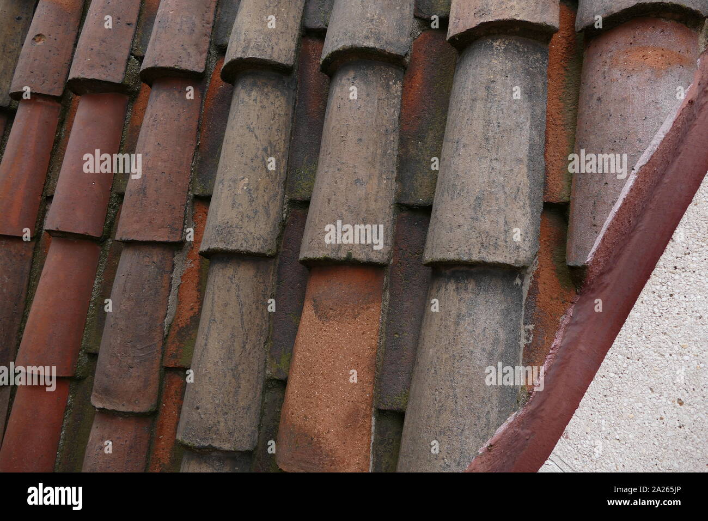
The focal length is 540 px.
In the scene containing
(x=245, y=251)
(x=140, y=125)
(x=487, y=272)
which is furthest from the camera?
(x=140, y=125)

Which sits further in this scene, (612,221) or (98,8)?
(98,8)

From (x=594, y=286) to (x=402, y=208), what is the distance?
1.48 ft

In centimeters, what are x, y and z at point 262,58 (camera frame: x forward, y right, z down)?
(141, -24, -53)

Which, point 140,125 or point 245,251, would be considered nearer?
point 245,251

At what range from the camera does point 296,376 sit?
4.03 ft

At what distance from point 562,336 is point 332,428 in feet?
1.69

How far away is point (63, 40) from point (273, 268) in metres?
1.27

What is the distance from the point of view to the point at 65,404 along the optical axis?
160 cm

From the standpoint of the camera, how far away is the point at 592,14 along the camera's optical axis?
1.17 meters

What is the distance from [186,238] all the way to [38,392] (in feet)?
2.11

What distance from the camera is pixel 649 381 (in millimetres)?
1118

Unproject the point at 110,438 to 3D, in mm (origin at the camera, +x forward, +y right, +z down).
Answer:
(1438, -647, 473)

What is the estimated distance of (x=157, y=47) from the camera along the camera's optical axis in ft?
5.22

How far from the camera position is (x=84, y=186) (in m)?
1.67

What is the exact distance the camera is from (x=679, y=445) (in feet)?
3.65

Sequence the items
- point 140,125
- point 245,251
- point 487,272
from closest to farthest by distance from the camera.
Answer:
point 487,272
point 245,251
point 140,125

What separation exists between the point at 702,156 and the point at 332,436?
0.95 m

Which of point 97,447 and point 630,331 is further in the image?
point 97,447

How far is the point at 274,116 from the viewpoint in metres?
1.43

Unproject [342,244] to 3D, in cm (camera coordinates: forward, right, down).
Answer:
(118, -2, -3)

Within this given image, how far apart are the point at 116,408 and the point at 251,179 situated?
2.30 feet

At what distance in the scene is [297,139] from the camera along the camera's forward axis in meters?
1.46
